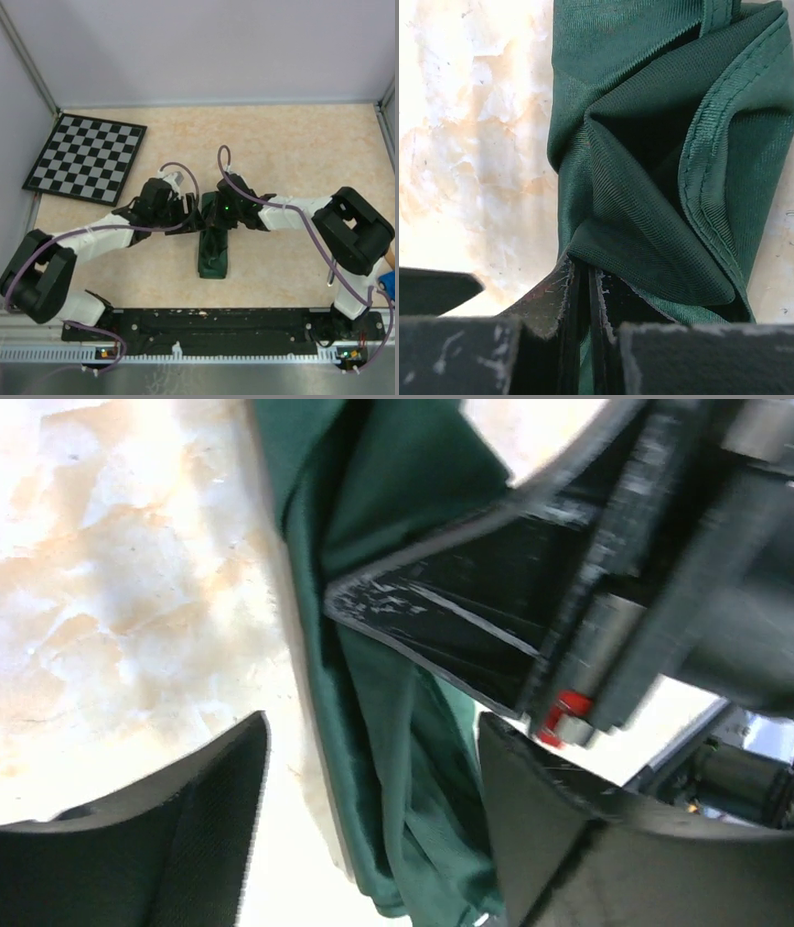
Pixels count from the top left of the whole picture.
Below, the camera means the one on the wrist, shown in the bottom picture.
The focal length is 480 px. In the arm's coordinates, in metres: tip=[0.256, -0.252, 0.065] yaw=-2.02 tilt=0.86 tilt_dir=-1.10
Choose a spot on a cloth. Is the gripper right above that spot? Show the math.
Cloth: at (383, 729)
Spot straight below the gripper: (297, 688)
Gap right in the picture ≈ 0.027 m
Gap up in the picture ≈ -0.017 m
Picture right, in the arm's axes = (cos(yaw), sin(yaw)) = (cos(-2.02), sin(-2.02)) = (-0.434, -0.901)
Picture up, in the arm's axes = (-sin(yaw), cos(yaw)) = (0.901, -0.434)
Move = gap right × picture right + gap up × picture up = 0.027 × (-0.434, -0.901) + (-0.017) × (0.901, -0.434) = (-0.027, -0.017) m
Goal = tip + move = (0.256, -0.252) + (-0.027, -0.017) = (0.229, -0.269) m
Distance to move = √((-0.027)² + (-0.017)²) = 0.032 m
Lined up (within 0.02 m)? 0.032 ≥ 0.02, so no
